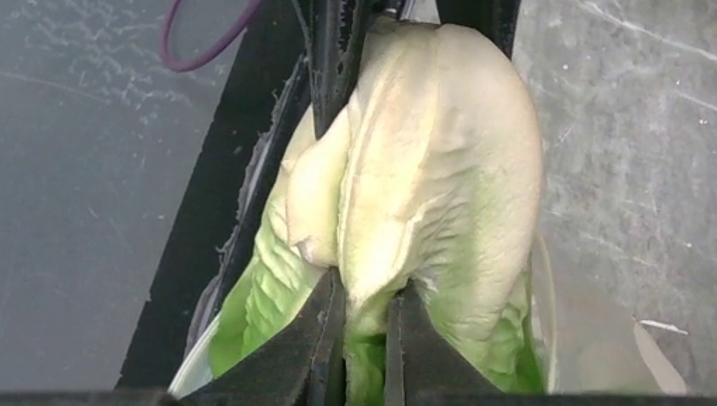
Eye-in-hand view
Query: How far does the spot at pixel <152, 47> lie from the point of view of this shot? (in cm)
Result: 51.7 centimeters
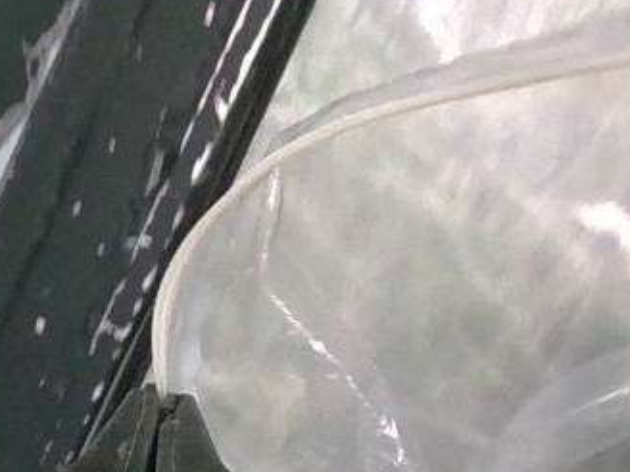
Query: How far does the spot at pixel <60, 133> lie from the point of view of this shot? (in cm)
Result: 27.4 centimeters
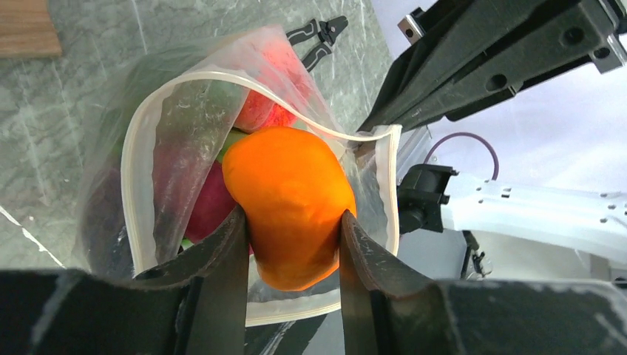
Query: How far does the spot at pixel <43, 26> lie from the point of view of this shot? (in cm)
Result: 24.5 centimeters
